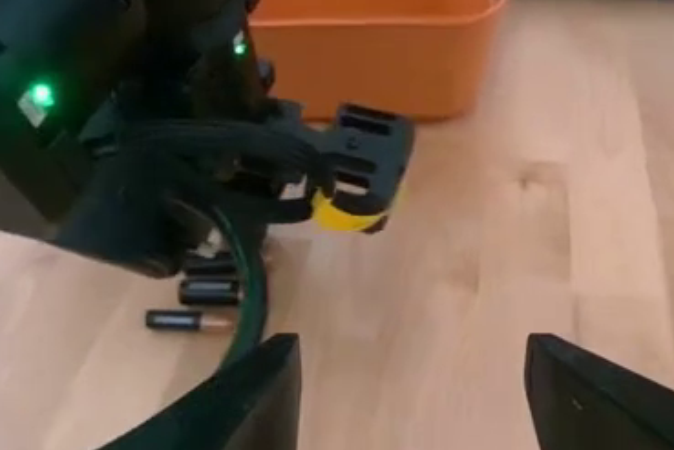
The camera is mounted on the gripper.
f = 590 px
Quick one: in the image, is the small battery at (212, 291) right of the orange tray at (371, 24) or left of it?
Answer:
Left
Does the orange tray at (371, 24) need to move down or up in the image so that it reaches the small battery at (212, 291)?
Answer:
Down
